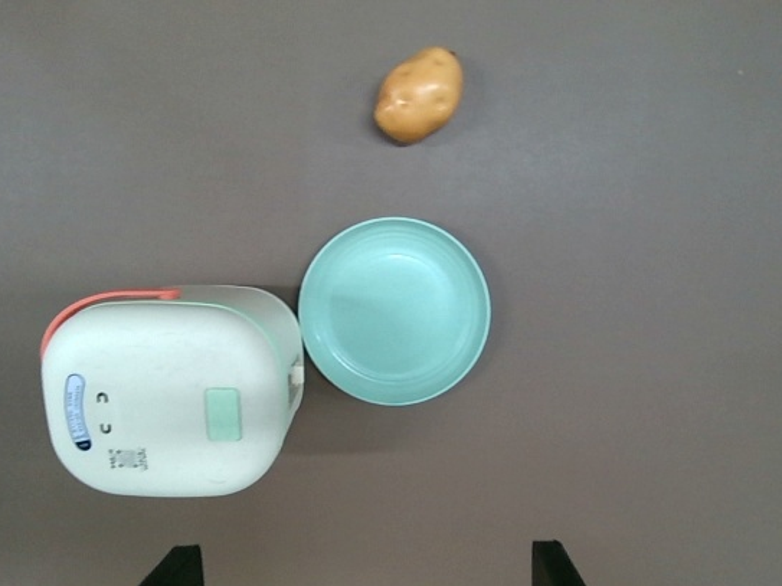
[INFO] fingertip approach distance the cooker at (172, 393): 0.271 m
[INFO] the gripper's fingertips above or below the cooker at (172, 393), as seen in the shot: Below
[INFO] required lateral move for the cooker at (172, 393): Left
